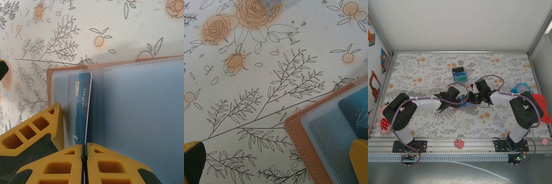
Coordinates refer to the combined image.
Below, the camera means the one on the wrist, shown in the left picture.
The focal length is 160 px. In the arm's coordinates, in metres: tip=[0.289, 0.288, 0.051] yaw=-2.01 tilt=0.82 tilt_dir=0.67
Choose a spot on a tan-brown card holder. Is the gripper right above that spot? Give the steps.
Tan-brown card holder: pixel (162, 59)
Spot straight below the gripper: (113, 136)
Error right in the picture ≈ 0.031 m
Error up in the picture ≈ 0.054 m
Picture right, in the arm's axes = (cos(yaw), sin(yaw)) = (cos(-2.01), sin(-2.01)) = (-0.425, -0.905)
Picture up, in the arm's axes = (-sin(yaw), cos(yaw)) = (0.905, -0.425)
Move = error right * picture right + error up * picture up = 0.031 * (-0.425, -0.905) + 0.054 * (0.905, -0.425) = (0.036, -0.051) m
Goal = tip + move = (0.289, 0.288) + (0.036, -0.051) = (0.325, 0.237) m
Distance to move = sqrt(0.036^2 + (-0.051)^2) = 0.062 m
Lined up (within 0.02 m)? 0.062 >= 0.02, so no
